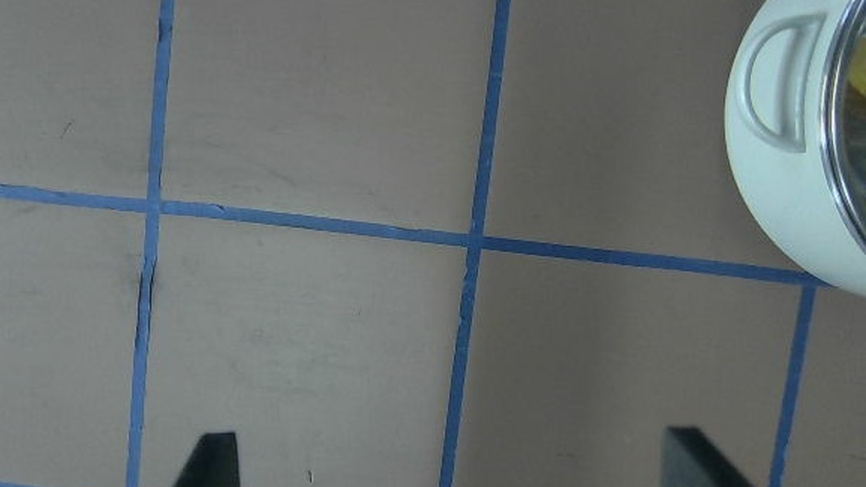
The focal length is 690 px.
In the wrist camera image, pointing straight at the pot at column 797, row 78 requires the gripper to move up.
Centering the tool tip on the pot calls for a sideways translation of 206mm to the right.
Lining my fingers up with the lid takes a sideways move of 221mm to the right.
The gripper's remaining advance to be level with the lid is 203mm.
